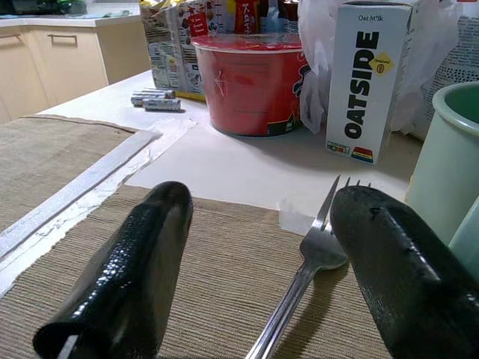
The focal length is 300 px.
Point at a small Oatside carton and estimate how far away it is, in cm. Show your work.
Pixel: (375, 31)
Opposite edges: (332, 68), (400, 83)
Span in pixels = sqrt((400 - 332)**2 + (83 - 68)**2) = 70 px
Actual span ~ 4.9 cm
Distance from the camera = focal length * actual span / span in pixels = 300 * 4.9 / 70 = 21.0 cm
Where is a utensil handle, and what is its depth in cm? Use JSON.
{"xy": [263, 348], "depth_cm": 12.0}
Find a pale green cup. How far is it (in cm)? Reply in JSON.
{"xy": [443, 192], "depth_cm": 12.4}
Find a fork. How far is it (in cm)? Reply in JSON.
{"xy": [322, 250], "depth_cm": 16.5}
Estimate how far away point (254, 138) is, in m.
0.298
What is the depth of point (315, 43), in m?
0.233
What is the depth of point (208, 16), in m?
0.342
